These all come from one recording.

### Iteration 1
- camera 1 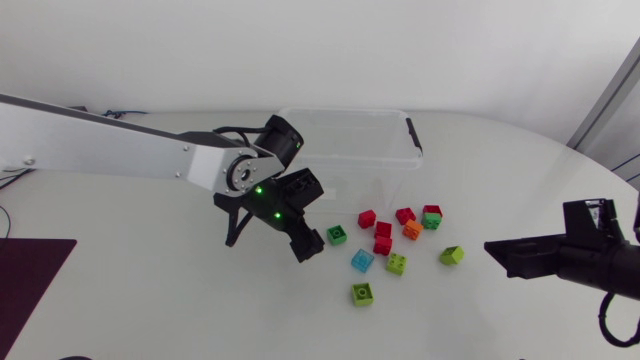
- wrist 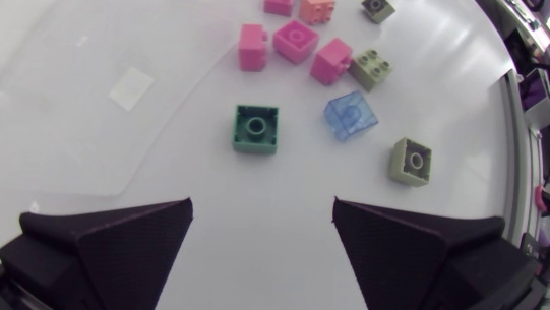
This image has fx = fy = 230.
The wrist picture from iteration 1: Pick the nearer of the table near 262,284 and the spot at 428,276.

The spot at 428,276 is in front.

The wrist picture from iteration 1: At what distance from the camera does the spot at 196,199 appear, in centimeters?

Roughly 16.5 centimetres.


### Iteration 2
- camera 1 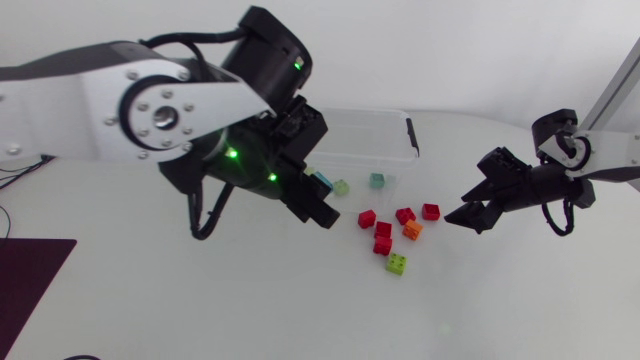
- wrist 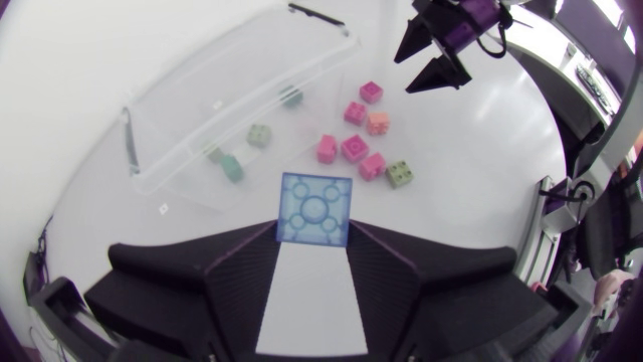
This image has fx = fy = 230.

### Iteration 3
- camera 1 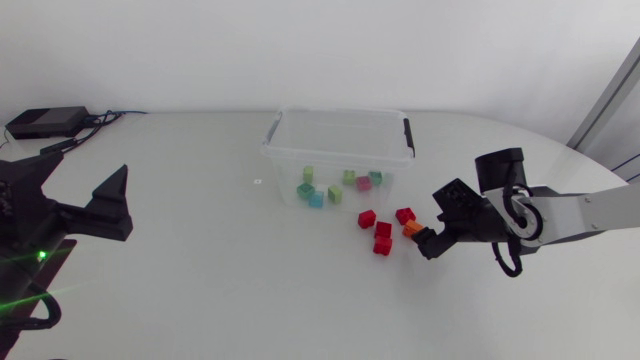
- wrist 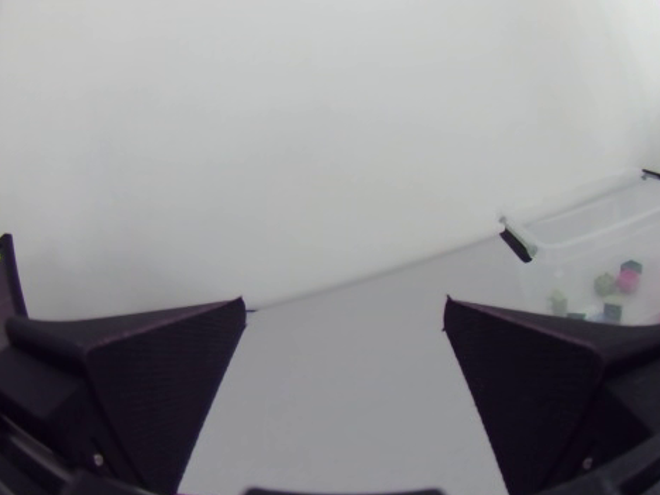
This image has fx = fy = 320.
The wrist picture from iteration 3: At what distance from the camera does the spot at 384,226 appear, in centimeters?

Roughly 75.3 centimetres.

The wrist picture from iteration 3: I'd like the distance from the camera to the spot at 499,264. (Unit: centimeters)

I'd estimate 61.1 centimetres.

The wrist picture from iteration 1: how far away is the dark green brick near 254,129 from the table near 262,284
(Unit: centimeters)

About 11.7 centimetres apart.

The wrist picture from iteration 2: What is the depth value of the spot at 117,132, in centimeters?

The spot at 117,132 sits about 44.4 centimetres away.

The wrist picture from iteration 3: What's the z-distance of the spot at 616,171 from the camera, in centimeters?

The spot at 616,171 sits about 66.1 centimetres away.

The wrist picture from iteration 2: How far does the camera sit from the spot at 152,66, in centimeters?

About 47.2 centimetres from the camera.

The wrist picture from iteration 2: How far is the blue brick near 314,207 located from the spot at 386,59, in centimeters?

It's about 46.5 centimetres.

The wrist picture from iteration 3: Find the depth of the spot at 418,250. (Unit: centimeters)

It's 76.8 centimetres away.

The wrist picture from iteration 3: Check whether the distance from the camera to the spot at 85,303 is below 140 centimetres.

yes

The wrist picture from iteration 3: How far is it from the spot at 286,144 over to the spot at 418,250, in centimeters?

Roughly 40.5 centimetres.

